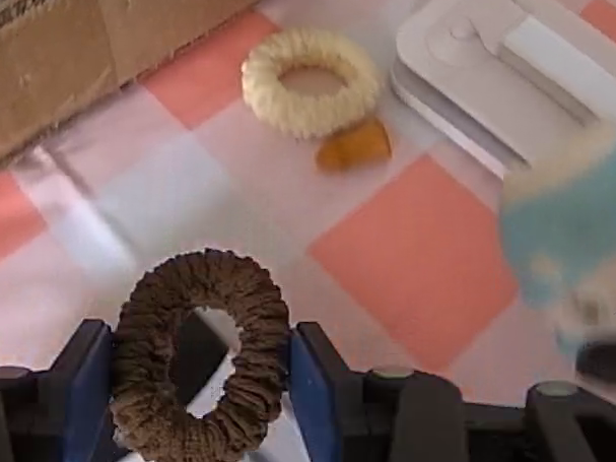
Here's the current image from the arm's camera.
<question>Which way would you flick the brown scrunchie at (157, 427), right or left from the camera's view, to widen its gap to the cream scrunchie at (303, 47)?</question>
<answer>left</answer>
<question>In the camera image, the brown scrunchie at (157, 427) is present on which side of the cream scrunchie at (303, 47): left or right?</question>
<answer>left</answer>
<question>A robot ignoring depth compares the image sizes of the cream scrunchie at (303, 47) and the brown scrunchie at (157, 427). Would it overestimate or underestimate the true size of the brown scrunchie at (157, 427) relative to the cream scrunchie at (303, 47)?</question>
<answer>overestimate</answer>
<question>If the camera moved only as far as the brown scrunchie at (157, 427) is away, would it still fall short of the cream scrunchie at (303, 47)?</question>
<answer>yes</answer>
